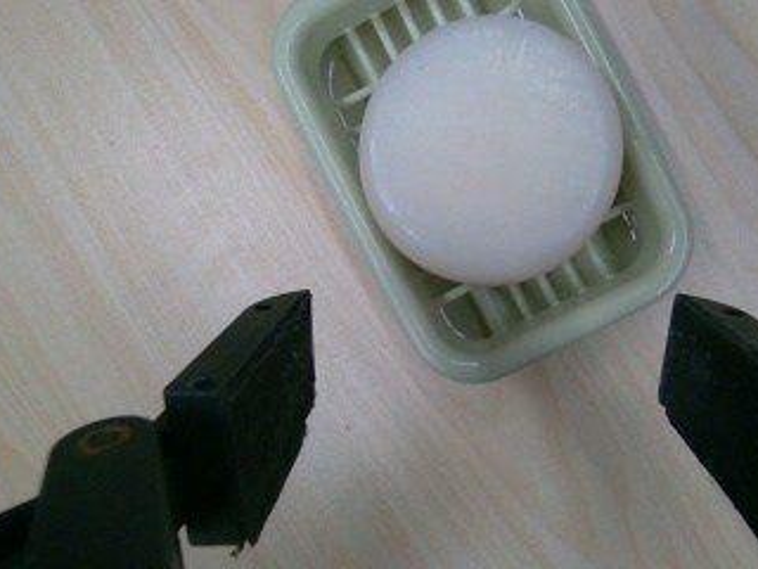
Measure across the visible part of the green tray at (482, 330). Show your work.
Actual span ≈ 8.7 cm
Opposite edges: (344, 216), (630, 78)
Span in the image = √((630 - 344)² + (216 - 78)²) = 318 px
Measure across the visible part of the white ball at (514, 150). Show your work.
Actual span ≈ 6.3 cm
Opposite edges: (361, 150), (621, 150)
Span in the image = 621 - 361 = 260 px
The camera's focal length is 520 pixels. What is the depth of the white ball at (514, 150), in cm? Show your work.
Distance from the camera = focal length · actual span / span in the image = 520 · 6.3 / 260 = 12.6 cm
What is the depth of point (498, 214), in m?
0.123
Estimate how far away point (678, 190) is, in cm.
14.1
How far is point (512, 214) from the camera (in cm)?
12.3
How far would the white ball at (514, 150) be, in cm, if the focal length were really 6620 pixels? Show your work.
Distance from the camera = focal length · actual span / span in the image = 6620 · 6.3 / 260 = 160.4 cm
